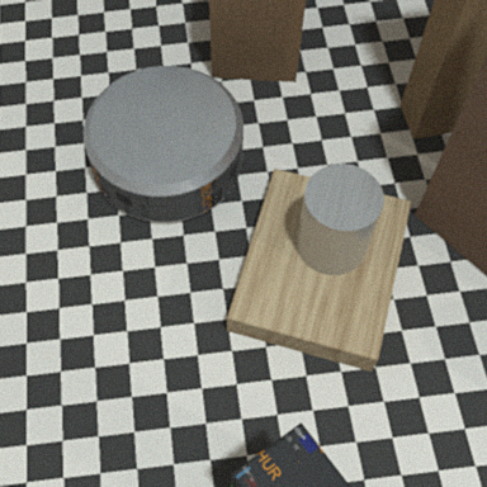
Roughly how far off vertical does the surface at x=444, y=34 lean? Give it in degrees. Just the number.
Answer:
0
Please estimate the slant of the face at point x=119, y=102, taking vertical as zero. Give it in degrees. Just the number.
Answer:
90
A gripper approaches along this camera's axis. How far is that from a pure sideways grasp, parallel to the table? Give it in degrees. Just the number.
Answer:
62
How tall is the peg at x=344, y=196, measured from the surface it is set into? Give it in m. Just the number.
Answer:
0.05
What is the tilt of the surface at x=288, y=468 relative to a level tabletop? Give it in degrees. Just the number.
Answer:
0
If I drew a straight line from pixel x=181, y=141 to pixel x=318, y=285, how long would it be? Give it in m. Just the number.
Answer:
0.10
